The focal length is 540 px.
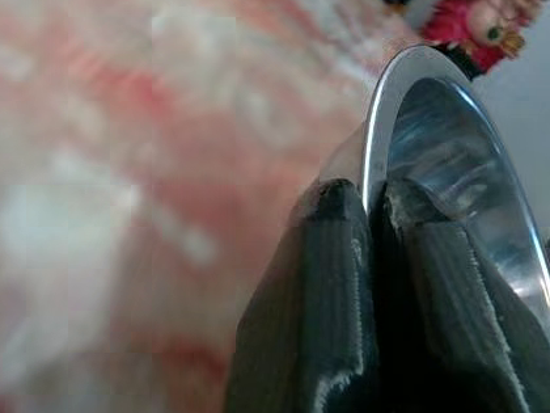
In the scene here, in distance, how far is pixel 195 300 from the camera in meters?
0.20

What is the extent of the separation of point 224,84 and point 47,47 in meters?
0.10

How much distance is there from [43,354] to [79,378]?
0.038 feet

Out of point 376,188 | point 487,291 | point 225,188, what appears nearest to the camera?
point 487,291

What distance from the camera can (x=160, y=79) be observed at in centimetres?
26.5

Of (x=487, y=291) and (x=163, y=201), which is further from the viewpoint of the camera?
(x=163, y=201)

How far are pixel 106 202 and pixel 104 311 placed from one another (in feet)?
0.14

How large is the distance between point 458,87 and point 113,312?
0.452 feet

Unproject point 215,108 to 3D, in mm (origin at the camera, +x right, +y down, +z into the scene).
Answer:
(-32, -53, 284)

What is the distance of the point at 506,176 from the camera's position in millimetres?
214

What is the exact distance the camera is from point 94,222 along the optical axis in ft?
0.62

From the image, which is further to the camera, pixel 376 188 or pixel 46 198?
pixel 46 198

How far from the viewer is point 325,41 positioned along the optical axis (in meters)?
0.50

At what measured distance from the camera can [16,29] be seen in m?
0.22

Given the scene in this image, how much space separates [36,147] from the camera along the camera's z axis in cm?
19.0

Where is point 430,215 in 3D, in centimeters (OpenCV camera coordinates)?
(2.3, 0.1, 7.9)

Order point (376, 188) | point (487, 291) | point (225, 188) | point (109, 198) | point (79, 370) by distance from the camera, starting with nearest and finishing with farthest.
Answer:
point (487, 291) → point (376, 188) → point (79, 370) → point (109, 198) → point (225, 188)

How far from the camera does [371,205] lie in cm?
9.1

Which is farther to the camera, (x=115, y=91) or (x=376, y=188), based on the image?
(x=115, y=91)

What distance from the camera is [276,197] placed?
0.898 feet

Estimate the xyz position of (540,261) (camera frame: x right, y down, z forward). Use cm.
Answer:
(11.1, 2.3, 21.4)

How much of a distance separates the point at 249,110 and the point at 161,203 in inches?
4.41

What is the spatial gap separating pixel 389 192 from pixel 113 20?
22.3cm
